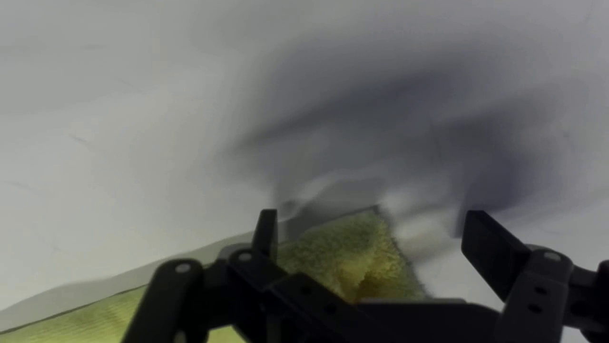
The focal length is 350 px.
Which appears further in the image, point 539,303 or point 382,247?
point 382,247

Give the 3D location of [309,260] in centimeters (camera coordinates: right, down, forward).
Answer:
(0.1, 4.1, 16.4)

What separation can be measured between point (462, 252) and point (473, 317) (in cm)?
7.7

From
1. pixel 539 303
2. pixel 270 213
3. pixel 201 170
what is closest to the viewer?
pixel 539 303

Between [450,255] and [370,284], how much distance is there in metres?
0.043

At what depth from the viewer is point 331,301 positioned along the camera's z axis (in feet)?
0.285

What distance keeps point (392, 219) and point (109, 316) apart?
0.161 m

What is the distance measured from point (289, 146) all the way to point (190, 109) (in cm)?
5.1

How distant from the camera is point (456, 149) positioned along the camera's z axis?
163 millimetres

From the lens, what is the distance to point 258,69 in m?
0.161

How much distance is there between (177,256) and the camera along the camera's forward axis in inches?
7.45

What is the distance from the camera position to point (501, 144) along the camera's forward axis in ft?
0.527

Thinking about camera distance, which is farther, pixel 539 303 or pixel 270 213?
pixel 270 213

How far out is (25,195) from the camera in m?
0.187

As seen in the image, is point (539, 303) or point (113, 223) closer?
point (539, 303)

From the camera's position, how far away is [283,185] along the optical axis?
0.175 metres

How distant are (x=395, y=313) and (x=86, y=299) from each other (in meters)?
0.188

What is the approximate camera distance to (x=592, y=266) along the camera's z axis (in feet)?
0.562

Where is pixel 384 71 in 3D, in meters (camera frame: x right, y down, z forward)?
(0.035, -0.046, 0.157)

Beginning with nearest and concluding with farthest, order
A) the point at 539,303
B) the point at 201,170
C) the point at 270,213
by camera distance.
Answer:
1. the point at 539,303
2. the point at 270,213
3. the point at 201,170

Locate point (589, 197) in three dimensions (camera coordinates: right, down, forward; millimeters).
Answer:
(133, 12, 163)

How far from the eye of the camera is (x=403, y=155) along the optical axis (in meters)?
0.166
